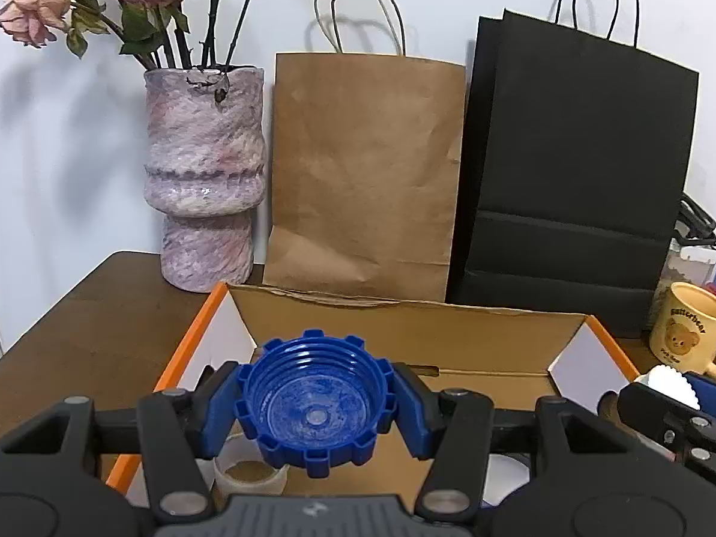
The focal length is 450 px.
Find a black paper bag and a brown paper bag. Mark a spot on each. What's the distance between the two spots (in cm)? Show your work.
Black paper bag: at (578, 174), depth ≈ 39.0 cm
Brown paper bag: at (362, 174), depth ≈ 46.2 cm
Offset across the image ≈ 21.6 cm
Depth offset = 46.2 − 39.0 = 7.2 cm
Straight-line distance = √(offset across the image² + depth offset²) = √(21.6² + 7.2²) = 22.8 cm
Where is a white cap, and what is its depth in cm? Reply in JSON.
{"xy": [671, 387], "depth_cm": 14.1}
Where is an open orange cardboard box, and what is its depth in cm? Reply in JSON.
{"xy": [200, 336], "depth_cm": 29.8}
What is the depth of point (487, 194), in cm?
41.1
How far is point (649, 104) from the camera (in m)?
0.35
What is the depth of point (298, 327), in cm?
37.7
